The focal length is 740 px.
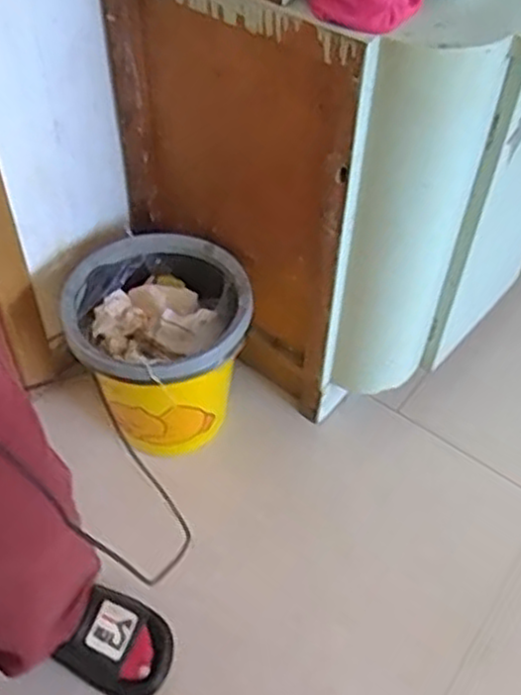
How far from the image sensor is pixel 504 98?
2.642 ft

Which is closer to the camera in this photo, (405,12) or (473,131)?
(405,12)

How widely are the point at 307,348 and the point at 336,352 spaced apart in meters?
0.052

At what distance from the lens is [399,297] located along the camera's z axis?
40.21 inches

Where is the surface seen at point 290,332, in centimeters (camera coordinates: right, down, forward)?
(4.7, -2.5, 114.8)

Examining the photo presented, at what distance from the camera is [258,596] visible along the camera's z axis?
1079 mm

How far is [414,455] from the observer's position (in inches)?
47.58

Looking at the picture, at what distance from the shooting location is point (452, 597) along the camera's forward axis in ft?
3.576

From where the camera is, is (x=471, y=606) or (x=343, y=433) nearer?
(x=471, y=606)

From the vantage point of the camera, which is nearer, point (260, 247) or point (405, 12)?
point (405, 12)

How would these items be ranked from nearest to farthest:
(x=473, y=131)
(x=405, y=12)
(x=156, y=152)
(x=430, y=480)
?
1. (x=405, y=12)
2. (x=473, y=131)
3. (x=156, y=152)
4. (x=430, y=480)

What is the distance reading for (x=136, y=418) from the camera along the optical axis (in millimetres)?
1110

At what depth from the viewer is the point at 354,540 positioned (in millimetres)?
1129

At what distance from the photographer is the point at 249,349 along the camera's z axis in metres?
1.242

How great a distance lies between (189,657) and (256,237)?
1.884ft

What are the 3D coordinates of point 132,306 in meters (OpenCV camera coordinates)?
(-0.191, -0.062, 1.107)

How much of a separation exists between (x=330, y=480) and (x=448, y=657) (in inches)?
11.64

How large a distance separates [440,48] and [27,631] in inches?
27.31

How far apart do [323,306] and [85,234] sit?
418 mm

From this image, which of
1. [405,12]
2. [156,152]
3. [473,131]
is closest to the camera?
[405,12]

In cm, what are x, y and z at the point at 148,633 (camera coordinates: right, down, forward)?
(-14.3, 36.4, 98.3)

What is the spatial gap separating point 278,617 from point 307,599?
4.8 cm

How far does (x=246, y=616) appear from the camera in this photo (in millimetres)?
1060
